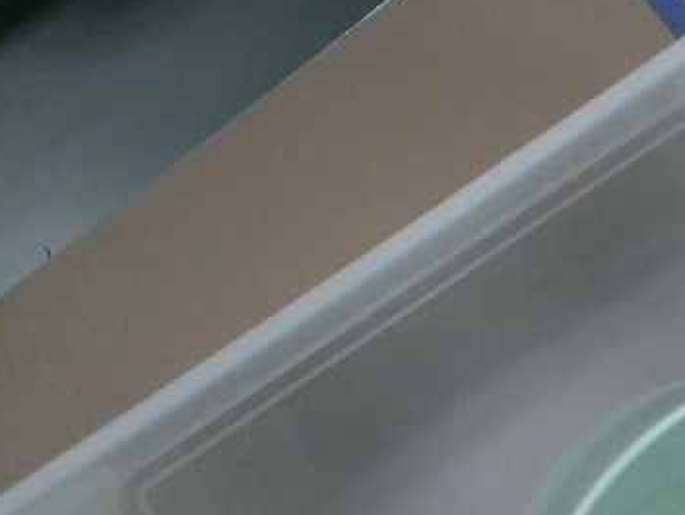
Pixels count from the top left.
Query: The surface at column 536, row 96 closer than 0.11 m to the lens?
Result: nope
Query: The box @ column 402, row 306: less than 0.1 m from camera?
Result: nope
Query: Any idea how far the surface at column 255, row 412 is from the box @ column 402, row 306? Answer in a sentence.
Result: The straight-line distance between the surface at column 255, row 412 and the box @ column 402, row 306 is 0.056 m.
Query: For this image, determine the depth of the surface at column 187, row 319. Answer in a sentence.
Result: The z-distance from the camera to the surface at column 187, row 319 is 0.293 m.
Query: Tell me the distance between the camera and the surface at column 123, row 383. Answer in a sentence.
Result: The estimated depth of the surface at column 123, row 383 from the camera is 0.294 m.
